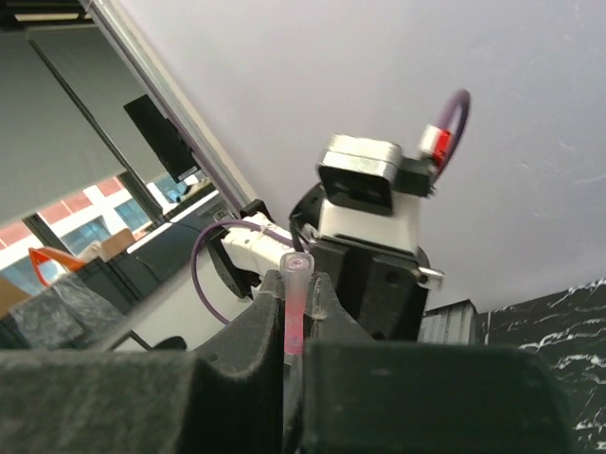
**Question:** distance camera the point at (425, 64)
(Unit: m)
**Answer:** 0.603 metres

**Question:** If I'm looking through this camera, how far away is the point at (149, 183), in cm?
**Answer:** 312.3 centimetres

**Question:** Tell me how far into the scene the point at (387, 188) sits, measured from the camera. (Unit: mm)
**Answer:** 210 millimetres

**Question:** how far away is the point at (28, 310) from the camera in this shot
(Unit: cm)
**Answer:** 193.5 centimetres

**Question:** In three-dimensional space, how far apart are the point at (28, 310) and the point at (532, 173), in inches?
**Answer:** 84.3 inches

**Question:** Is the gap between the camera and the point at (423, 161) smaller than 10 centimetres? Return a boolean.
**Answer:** false

